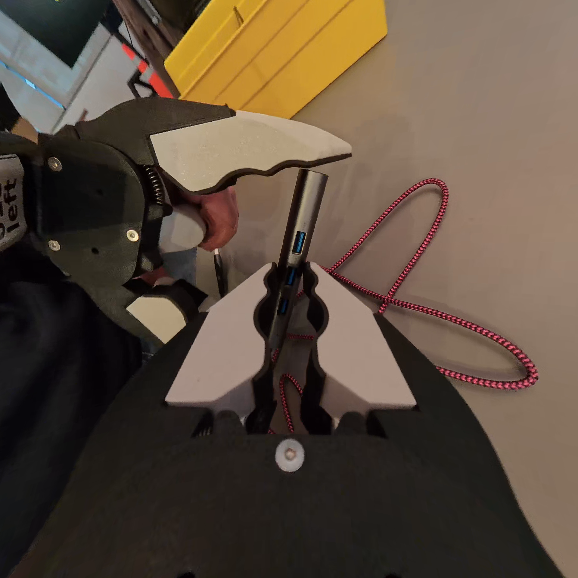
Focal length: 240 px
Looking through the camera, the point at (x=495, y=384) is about 4.8 in away.
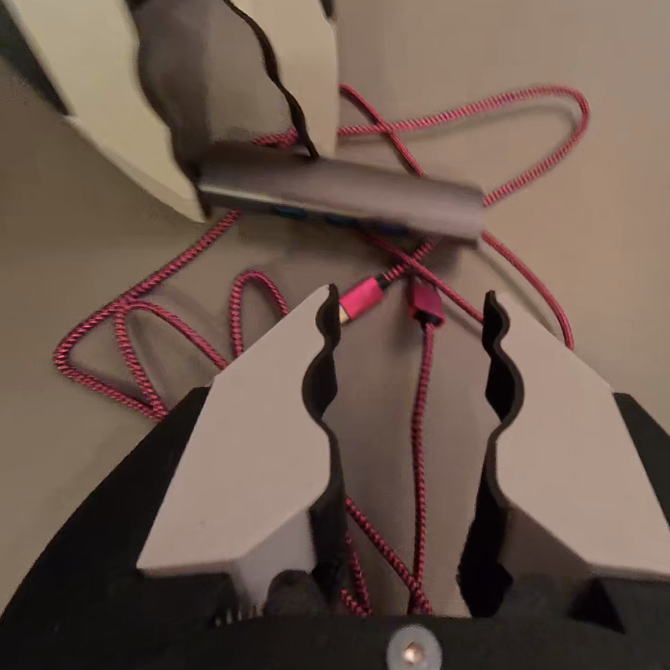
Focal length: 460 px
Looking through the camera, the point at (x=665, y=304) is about 7.6 in away.
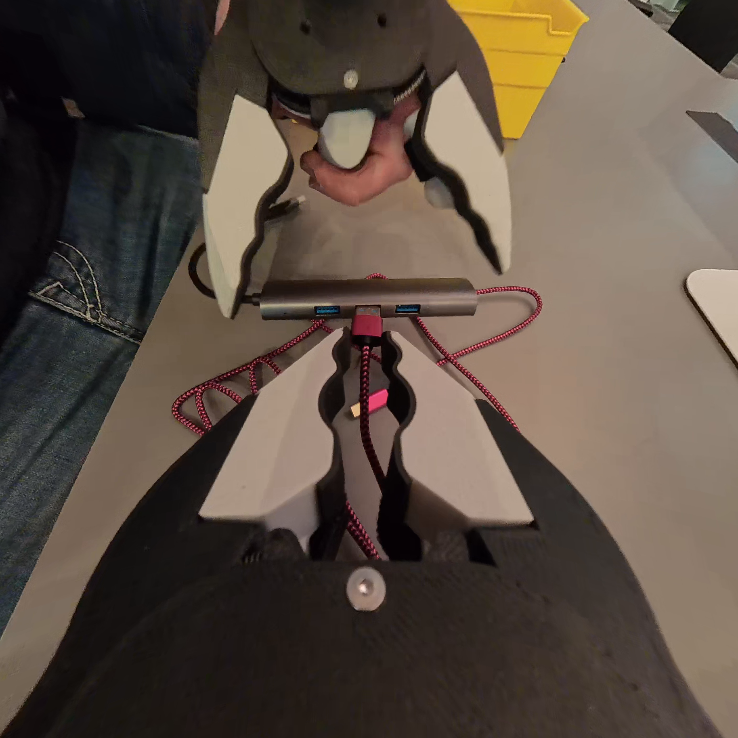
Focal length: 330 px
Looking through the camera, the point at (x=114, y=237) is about 10.2 in away.
